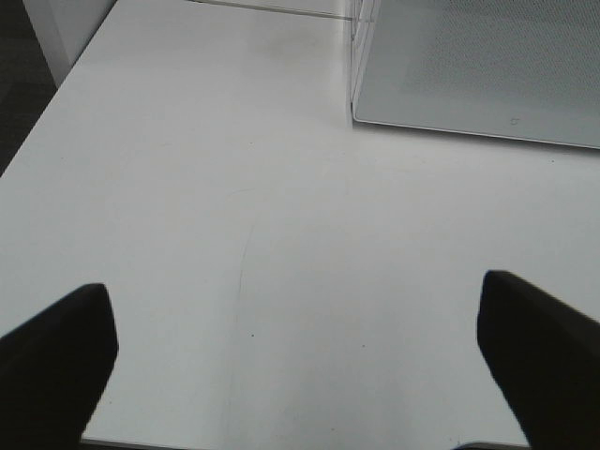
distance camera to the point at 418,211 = 48.0 centimetres.
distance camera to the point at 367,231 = 45.9 centimetres.
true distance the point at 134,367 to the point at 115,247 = 11.6 centimetres.
